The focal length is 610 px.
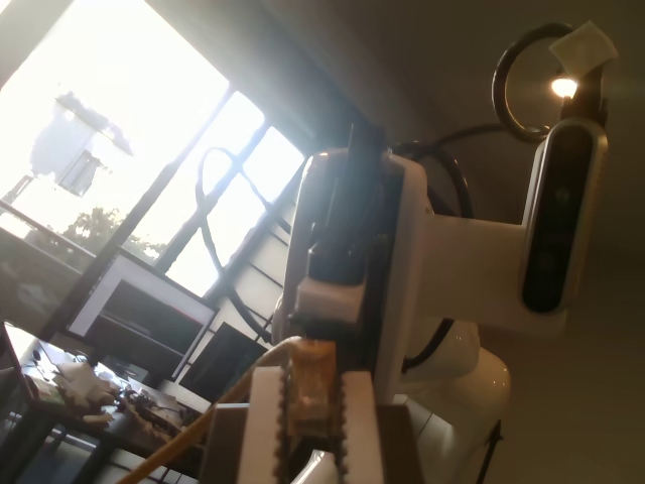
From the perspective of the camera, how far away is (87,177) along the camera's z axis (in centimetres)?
298.8

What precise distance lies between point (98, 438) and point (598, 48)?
1.954m

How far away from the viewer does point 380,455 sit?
0.344 feet

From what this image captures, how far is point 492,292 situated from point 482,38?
213.1 cm

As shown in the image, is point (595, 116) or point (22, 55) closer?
point (595, 116)

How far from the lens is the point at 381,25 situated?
7.627 ft

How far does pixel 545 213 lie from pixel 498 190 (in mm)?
3014

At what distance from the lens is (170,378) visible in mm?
2544

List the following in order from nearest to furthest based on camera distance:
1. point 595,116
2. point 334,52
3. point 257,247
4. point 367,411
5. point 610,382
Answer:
1. point 367,411
2. point 595,116
3. point 334,52
4. point 610,382
5. point 257,247

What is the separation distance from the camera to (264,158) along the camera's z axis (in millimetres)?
3403

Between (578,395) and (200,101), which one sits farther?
(200,101)

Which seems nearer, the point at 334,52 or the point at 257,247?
the point at 334,52

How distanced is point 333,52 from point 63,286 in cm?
165.7

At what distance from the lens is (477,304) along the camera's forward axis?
22.7 cm

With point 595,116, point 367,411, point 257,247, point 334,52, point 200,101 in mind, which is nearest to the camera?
point 367,411

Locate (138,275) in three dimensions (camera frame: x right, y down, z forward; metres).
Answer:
(-0.725, 0.115, 2.416)

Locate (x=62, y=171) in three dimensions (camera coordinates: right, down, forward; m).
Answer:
(-1.234, -0.352, 2.932)

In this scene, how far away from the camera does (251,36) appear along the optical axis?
2.737 metres

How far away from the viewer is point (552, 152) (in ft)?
0.649

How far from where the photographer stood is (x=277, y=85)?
2.967m

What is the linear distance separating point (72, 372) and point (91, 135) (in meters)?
1.324

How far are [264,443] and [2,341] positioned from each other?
2406mm

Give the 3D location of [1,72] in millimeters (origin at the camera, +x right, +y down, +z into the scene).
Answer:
(-1388, -750, 2667)
